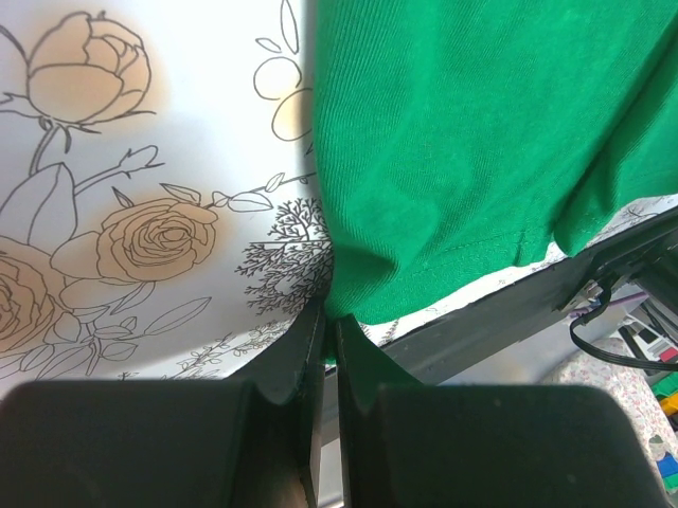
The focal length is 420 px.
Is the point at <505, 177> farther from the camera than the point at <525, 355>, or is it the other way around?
point at <525, 355>
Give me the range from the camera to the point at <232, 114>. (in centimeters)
8.1
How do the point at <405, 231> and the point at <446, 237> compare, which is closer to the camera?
point at <405, 231>
